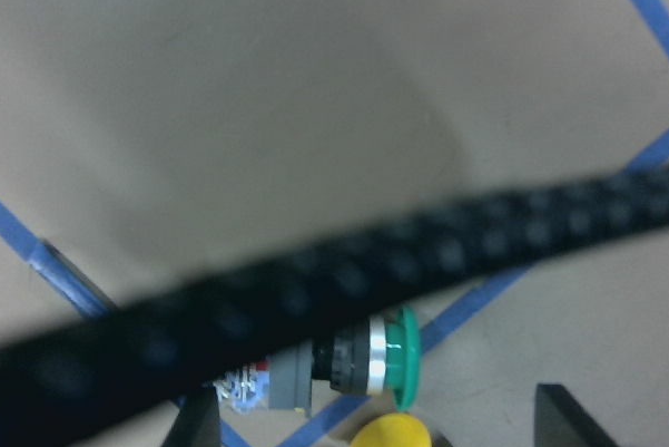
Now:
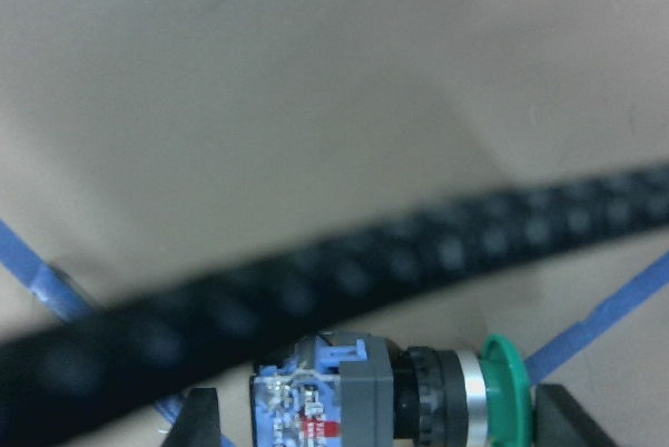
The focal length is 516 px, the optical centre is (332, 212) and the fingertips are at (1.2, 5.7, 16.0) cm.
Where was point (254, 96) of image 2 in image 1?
[204, 108]
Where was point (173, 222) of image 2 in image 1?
[143, 207]
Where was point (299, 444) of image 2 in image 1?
[236, 374]
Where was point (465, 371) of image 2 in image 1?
[372, 329]
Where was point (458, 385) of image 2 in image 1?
[364, 339]
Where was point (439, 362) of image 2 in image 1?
[353, 321]
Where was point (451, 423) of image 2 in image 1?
[356, 368]
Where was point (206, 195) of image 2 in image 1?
[169, 186]
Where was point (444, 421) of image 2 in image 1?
[351, 366]
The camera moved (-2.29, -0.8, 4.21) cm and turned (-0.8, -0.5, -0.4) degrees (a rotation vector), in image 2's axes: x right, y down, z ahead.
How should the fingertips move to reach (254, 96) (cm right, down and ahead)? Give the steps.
Match in image 1: (204, 108)
Lens distortion: small
With the camera's turn undone = (204, 108) rotated by (0.8, 0.5, 0.4) degrees = (209, 100)
Parallax in x = 209 - 254 = -45 px
Pixels from centre = 209 - 332 = -123 px
Depth = (focal length * move right - pixels from centre * move ahead) / parallax = (516 * (-2.29) - (-123) * 4.21) / (-45) = (-1181.64 - (-517.83)) / (-45) = -663.81 / (-45) = 14.8 cm
Right of the camera = (x - centre x) * depth / focal length = (254 - 332) * 14.8 / 516 = -2.2 cm
Down from the camera = (y - centre y) * depth / focal length = (96 - 212) * 14.8 / 516 = -3.3 cm
Offset = (right, down, depth) - fingertips = (-2.2, -3.3, 14.8) - (1.2, 5.7, 16.0) = (-3.4, -9.0, -1.2) cm
If I closed now, would that point be between the fingertips? no
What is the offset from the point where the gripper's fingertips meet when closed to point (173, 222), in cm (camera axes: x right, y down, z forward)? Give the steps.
Match in image 1: (143, 207)
Lens distortion: small
With the camera's turn undone = (143, 207) rotated by (0.8, 0.5, 0.4) degrees = (148, 199)
Parallax in x = 148 - 173 = -25 px
Pixels from centre = 148 - 332 = -184 px
Depth = (focal length * move right - pixels from centre * move ahead) / parallax = (516 * (-2.29) - (-184) * 4.21) / (-25) = (-1181.64 - (-774.64)) / (-25) = -407 / (-25) = 16.3 cm
Right of the camera = (x - centre x) * depth / focal length = (173 - 332) * 16.3 / 516 = -5.0 cm
Down from the camera = (y - centre y) * depth / focal length = (222 - 212) * 16.3 / 516 = 0.3 cm
Offset = (right, down, depth) - fingertips = (-5.0, 0.3, 16.3) - (1.2, 5.7, 16.0) = (-6.2, -5.4, 0.3) cm
If I closed now, would that point be between the fingertips? no
